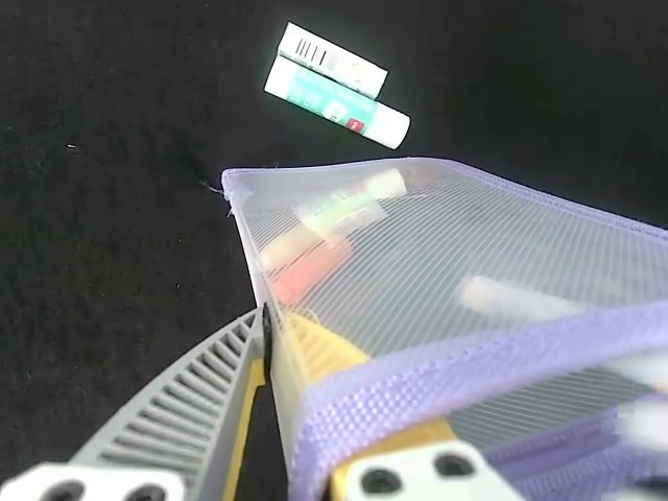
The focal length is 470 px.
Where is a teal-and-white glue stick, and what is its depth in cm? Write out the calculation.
Location: (295, 84)
Endpoints: (270, 72), (405, 134)
Span in the image = √((405 - 270)² + (134 - 72)²) = 149 px
Actual span ≈ 8.9 cm
Depth = focal length × actual span / span in the image = 470 × 8.9 / 149 = 28.1 cm
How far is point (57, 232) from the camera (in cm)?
25.9
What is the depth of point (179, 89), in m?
0.26
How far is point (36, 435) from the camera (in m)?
0.27
